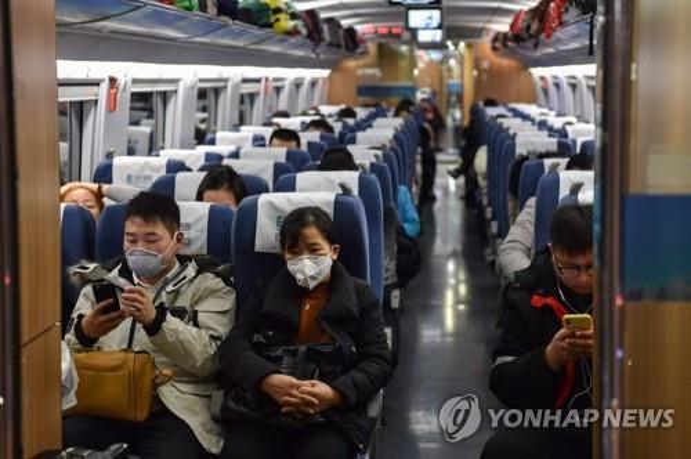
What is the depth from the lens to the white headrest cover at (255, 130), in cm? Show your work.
Opposite edges: (240, 126), (269, 140)
Physical span across the view ≈ 31.0 cm
Apparent span = sqrt((269 - 240)^2 + (140 - 126)^2) = 32 px
Focal length ≈ 1150 px
Depth = focal length * physical span / apparent span = 1150 * 31.0 / 32 = 1114.1 cm
